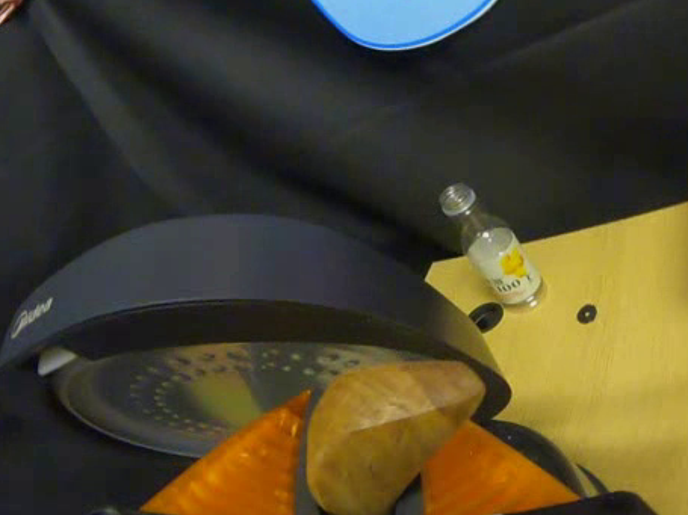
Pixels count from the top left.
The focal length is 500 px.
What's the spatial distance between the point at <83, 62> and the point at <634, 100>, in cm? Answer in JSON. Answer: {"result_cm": 82.9}
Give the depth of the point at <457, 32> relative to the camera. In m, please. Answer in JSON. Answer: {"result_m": 0.518}
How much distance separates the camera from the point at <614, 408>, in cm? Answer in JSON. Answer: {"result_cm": 38.4}
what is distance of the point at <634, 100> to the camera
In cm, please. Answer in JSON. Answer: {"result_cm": 48.2}
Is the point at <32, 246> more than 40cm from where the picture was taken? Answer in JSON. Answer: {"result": true}
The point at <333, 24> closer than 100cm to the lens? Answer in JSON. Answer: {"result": true}
